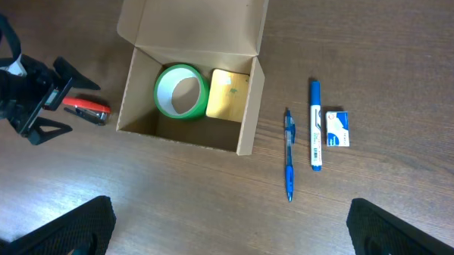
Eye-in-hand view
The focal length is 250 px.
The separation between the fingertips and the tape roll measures 36 centimeters.
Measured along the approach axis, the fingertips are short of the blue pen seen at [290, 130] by 28 centimeters.
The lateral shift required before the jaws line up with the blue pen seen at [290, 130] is 9 centimeters to the right.
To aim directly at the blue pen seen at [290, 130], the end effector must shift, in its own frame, down.
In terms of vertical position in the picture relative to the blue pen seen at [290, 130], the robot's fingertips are further down.
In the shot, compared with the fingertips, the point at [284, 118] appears higher.
